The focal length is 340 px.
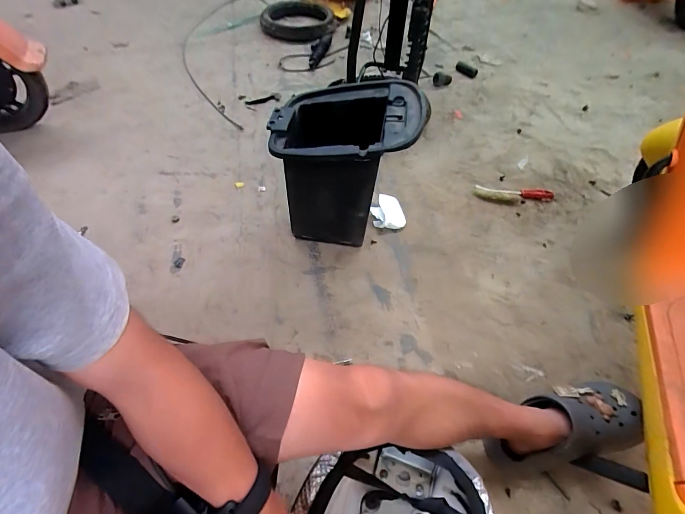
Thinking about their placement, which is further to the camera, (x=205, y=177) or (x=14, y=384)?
(x=205, y=177)

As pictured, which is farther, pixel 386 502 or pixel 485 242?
pixel 485 242

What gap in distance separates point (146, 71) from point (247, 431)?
1.228 metres

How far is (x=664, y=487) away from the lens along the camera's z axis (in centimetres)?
42.3

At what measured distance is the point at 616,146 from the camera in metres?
1.153

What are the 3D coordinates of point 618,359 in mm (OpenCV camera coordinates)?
(591, 220, 735)

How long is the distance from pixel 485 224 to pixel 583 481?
0.583m

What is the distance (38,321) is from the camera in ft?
0.764

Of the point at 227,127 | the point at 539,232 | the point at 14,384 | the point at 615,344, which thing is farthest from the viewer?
the point at 227,127

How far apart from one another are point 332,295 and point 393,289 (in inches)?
5.64

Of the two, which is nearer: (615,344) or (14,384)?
(14,384)

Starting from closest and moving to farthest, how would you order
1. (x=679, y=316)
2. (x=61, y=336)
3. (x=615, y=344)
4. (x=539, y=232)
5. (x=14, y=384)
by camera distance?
1. (x=14, y=384)
2. (x=61, y=336)
3. (x=679, y=316)
4. (x=615, y=344)
5. (x=539, y=232)

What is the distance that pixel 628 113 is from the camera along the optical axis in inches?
51.00

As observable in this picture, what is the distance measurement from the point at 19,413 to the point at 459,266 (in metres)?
0.798

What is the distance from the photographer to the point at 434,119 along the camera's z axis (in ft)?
3.756

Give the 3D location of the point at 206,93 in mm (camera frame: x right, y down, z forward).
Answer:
(-428, -514, 1087)

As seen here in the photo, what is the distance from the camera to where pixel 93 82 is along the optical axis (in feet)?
3.735

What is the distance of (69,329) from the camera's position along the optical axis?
0.245m

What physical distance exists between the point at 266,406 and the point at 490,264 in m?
0.680

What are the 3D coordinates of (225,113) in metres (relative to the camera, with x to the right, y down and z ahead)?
(-0.358, -0.437, 1.050)

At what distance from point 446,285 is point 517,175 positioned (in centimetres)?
49.4

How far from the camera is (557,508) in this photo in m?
0.576

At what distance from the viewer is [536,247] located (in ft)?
2.932
